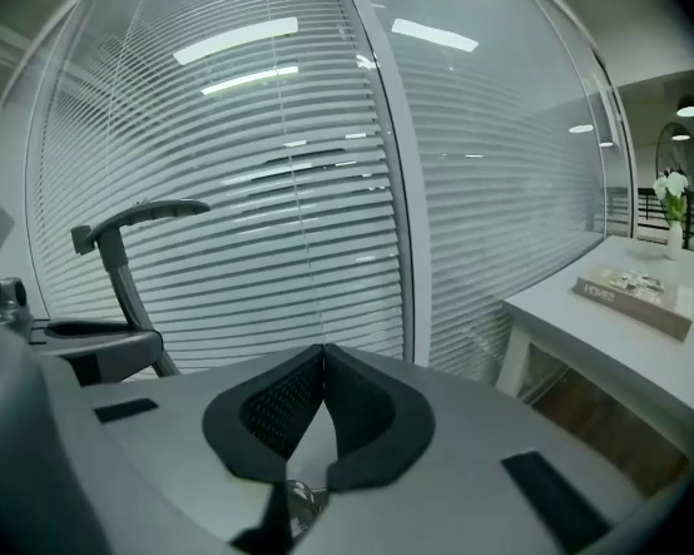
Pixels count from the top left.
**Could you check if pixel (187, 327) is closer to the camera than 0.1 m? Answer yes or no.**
No.

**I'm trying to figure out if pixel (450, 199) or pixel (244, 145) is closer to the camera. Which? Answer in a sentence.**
From the camera's viewpoint, the closer of pixel (450, 199) and pixel (244, 145) is pixel (244, 145).

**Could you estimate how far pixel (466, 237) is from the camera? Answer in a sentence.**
The distance from the camera to pixel (466, 237) is 0.323 m.

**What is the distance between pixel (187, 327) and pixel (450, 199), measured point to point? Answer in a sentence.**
As the crow flies, pixel (187, 327) to pixel (450, 199) is 0.536 m.

